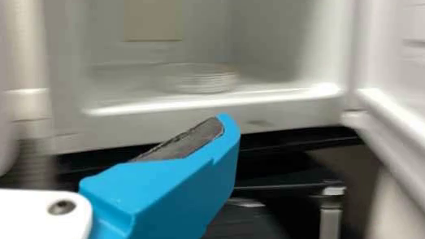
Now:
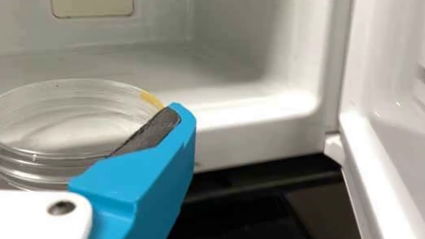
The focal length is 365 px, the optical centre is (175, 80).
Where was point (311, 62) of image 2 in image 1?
[332, 63]
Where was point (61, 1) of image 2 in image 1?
[129, 28]
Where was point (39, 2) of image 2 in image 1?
[113, 29]
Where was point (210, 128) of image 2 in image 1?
[270, 102]
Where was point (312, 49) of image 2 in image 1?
[332, 54]
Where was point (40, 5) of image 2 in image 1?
[114, 31]
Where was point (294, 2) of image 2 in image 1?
[317, 24]
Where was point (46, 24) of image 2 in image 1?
[117, 46]
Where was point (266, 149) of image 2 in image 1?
[305, 120]
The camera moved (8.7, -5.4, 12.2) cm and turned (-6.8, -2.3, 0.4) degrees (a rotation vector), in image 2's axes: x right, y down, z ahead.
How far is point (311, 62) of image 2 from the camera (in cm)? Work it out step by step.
Same point in image 1: (332, 63)
Lens distortion: small
With the camera's turn undone = (332, 63) rotated by (6.8, 2.3, -0.4) degrees = (352, 17)
Shift in y = 17 − 62 = -45 px
Pixels from centre = 17 − 80 = -63 px
Depth = (focal length × move down − pixels from centre × move ahead) ÷ shift = (365 × (-5.4) − (-63) × 12.2) ÷ (-45) = (-1971 − (-768.6)) ÷ (-45) = -1202.4 ÷ (-45) = 26.7 cm
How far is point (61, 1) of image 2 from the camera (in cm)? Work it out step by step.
Same point in image 1: (129, 28)
Lens distortion: small
With the camera's turn undone = (129, 28) rotated by (6.8, 2.3, -0.4) degrees = (142, -17)
Shift in x = 142 − 61 = 81 px
Pixels from centre = 142 − 175 = -33 px
Depth = (focal length × move right − pixels from centre × move ahead) ÷ shift = (365 × 8.7 − (-33) × 12.2) ÷ 81 = (3175.5 − (-402.6)) ÷ 81 = 3578.1 ÷ 81 = 44.2 cm
